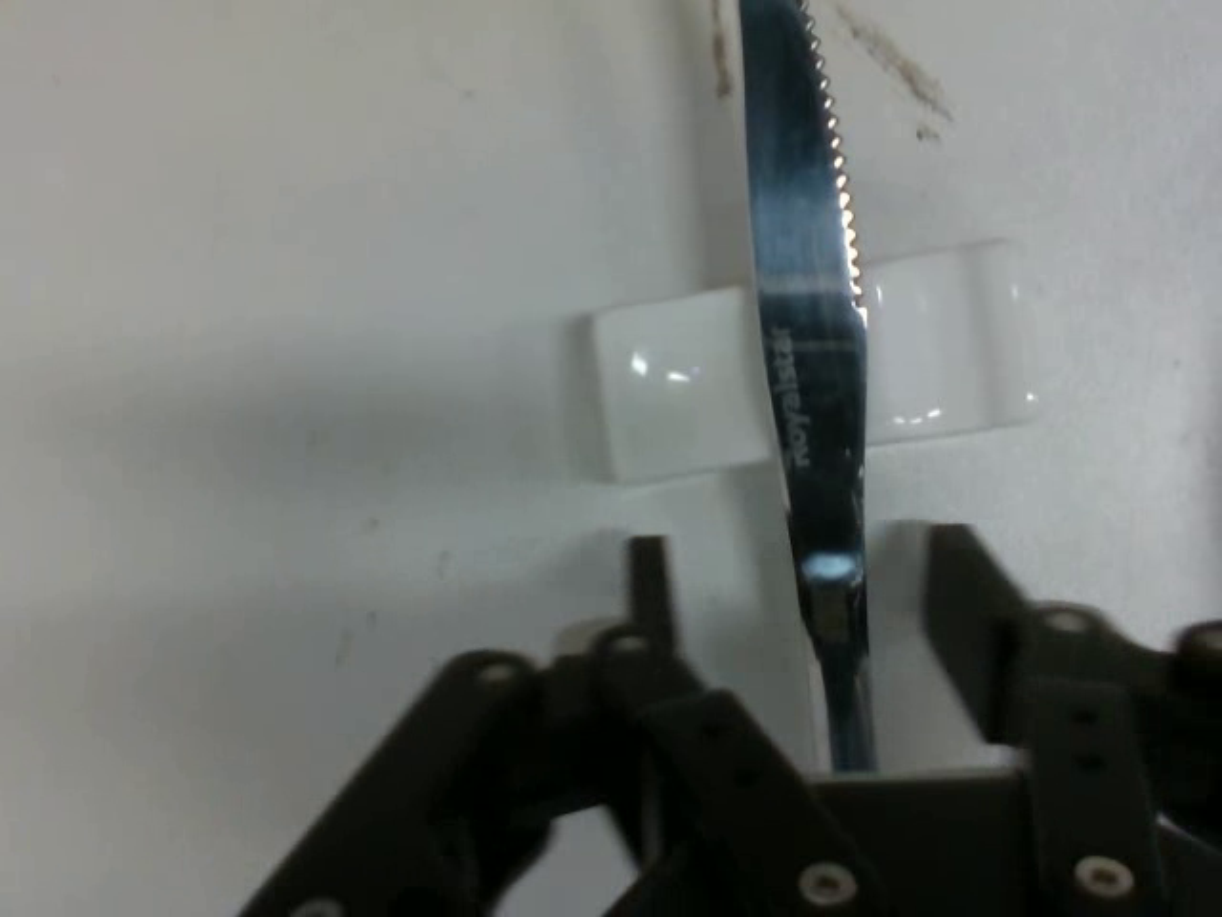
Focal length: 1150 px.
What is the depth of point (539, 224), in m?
0.22
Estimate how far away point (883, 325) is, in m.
0.20
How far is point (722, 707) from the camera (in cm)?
12.0
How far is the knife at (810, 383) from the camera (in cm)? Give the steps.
Physical size ≈ 1.6 cm
Edge pixels: (767, 389), (866, 377)
Size in the image = √((866 - 767)² + (389 - 377)²) = 100 px
Distance = focal length · physical size / size in the image = 1150 · 1.6 / 100 = 18.4 cm
